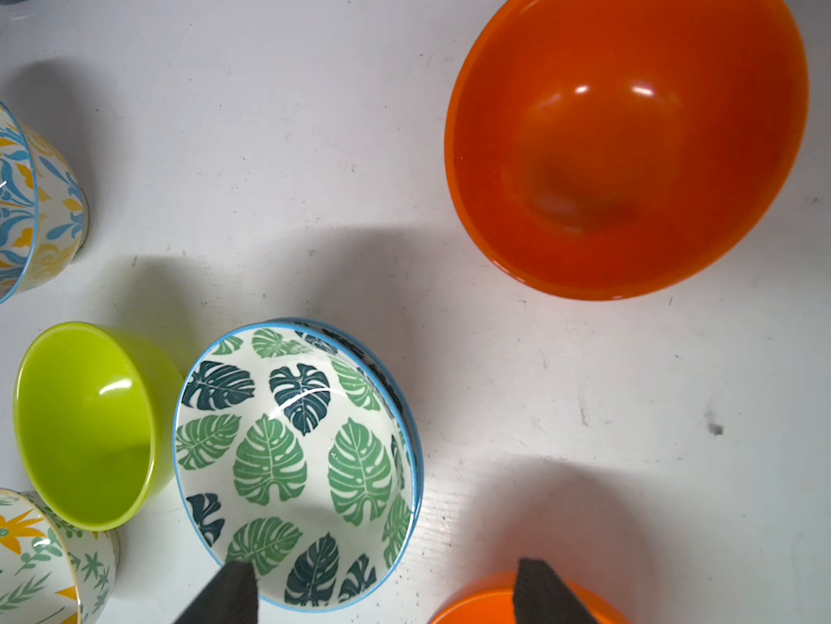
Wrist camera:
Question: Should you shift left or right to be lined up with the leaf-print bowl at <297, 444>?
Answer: left

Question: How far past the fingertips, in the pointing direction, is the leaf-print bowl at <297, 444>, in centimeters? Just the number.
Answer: 11.9

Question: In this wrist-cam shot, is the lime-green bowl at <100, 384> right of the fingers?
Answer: No.

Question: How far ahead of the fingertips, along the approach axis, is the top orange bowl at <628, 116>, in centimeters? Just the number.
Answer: 14.3

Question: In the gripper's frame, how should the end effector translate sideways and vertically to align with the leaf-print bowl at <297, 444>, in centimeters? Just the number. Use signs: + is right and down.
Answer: [-4.8, +6.0]

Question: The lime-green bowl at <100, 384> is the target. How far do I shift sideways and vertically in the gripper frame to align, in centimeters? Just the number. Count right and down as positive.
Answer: [-18.4, +5.6]

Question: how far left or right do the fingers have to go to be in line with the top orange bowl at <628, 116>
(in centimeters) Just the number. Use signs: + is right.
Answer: +10.5

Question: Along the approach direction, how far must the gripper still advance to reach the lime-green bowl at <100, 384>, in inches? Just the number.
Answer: 6.6

